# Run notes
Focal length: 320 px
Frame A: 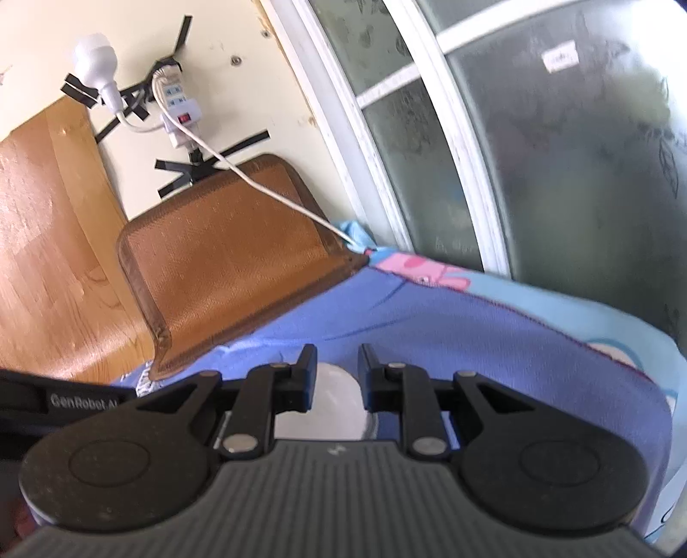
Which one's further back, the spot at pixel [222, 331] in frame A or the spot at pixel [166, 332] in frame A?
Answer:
It would be the spot at pixel [166, 332] in frame A.
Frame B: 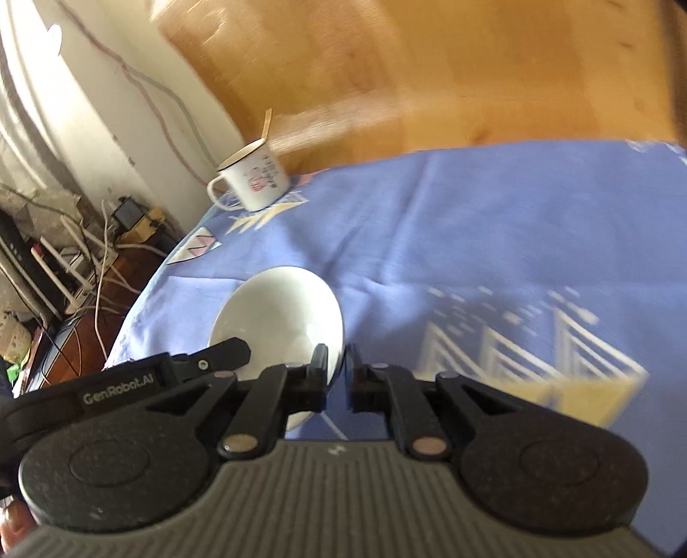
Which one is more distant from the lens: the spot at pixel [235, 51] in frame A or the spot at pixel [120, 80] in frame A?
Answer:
Probably the spot at pixel [235, 51] in frame A.
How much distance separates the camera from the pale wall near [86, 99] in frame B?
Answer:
Looks like 402 mm.
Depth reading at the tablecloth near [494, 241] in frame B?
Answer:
The camera is 225 mm from the tablecloth near [494, 241] in frame B.
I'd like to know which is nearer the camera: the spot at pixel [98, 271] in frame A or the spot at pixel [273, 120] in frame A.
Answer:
Should be the spot at pixel [98, 271] in frame A.
